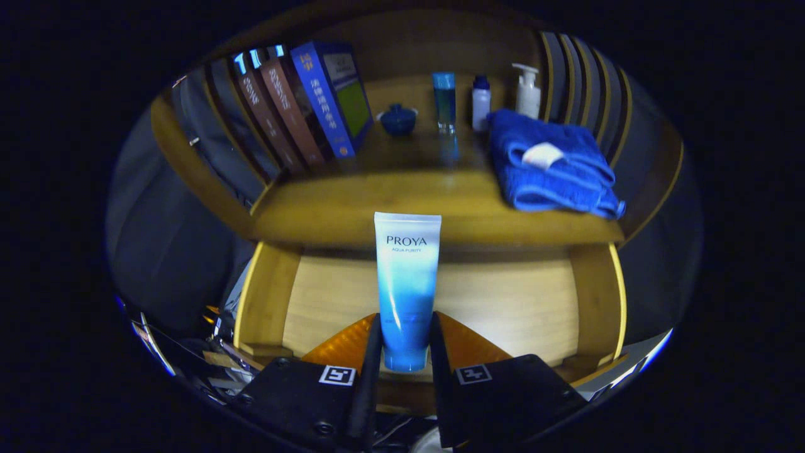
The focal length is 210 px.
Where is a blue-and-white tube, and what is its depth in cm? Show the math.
Pixel: (406, 282)
Opposite edges: (378, 292), (434, 294)
Span in the image = √((434 - 378)² + (294 - 292)²) = 56 px
Actual span ≈ 3.6 cm
Depth = focal length × actual span / span in the image = 210 × 3.6 / 56 = 13.5 cm
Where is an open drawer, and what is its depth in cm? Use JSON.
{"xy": [503, 303], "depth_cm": 25.0}
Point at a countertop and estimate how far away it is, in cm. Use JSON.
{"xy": [378, 202], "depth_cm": 24.3}
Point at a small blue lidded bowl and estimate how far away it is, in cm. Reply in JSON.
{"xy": [398, 120], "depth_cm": 29.4}
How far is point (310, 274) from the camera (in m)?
0.32
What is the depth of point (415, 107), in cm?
35.7
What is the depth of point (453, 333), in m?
0.11
